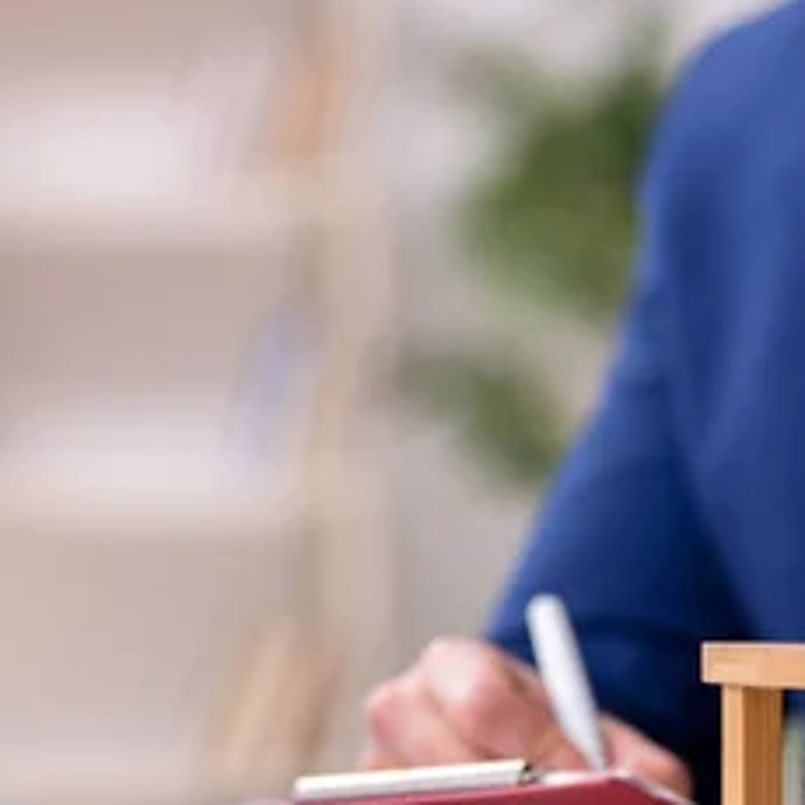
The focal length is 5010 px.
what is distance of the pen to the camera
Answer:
About 1.89 meters
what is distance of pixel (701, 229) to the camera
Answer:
About 2.35 meters
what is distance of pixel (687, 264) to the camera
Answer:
About 2.35 meters
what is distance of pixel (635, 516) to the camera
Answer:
About 2.30 meters
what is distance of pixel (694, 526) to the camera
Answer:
About 2.32 meters
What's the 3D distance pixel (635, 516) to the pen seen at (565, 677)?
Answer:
About 0.42 meters
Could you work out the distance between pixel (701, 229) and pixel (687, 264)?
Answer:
About 0.02 meters
